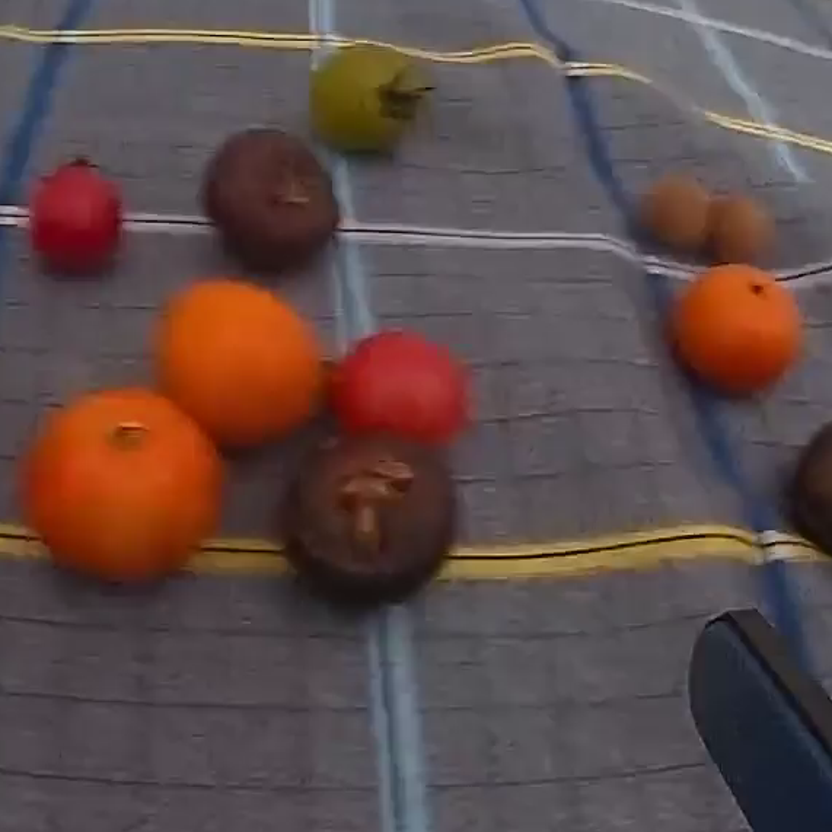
Q: Estimate the dark brown round fruit at pixel [273, 210]'s real width, not how big it looks in the image. [centimeters]
A: 3.9 cm
